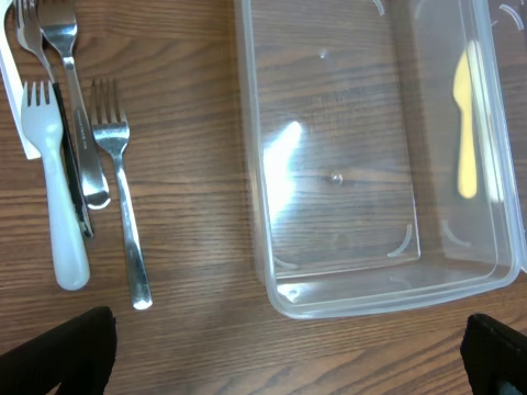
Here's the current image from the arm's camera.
Prompt: Should the gripper move down or up in the image to line up with the yellow knife at pixel column 461, row 81?
Response: up

Prompt: The yellow knife at pixel column 461, row 81 is fixed in place; which horizontal direction should the fork at pixel column 110, row 131 be shifted to reach it?
Response: right

Prompt: Relative to the thin utensil at pixel column 42, row 124, is the gripper positioned on the left or the right in this image?
Response: right

